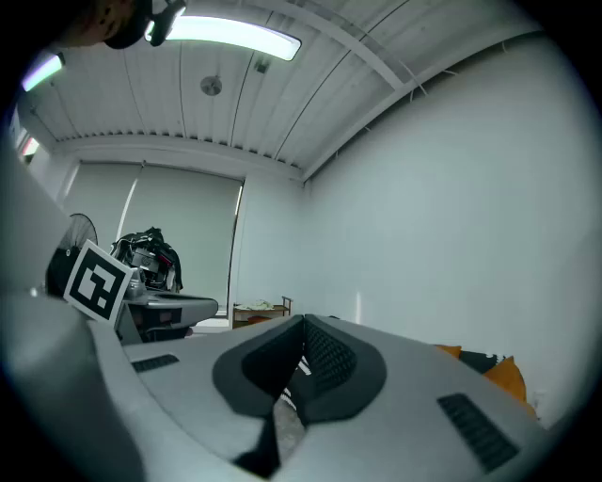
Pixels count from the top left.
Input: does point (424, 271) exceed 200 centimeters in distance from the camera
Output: No.
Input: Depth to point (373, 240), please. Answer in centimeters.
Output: Point (373, 240) sits 123 centimeters from the camera.
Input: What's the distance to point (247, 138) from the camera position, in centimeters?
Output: The camera sees point (247, 138) at a depth of 183 centimeters.
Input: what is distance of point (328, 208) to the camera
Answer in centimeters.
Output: From the viewpoint of this photo, point (328, 208) is 191 centimeters away.
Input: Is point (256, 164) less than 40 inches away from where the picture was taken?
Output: No.
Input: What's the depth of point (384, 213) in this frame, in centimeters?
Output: Point (384, 213) is at a depth of 118 centimeters.
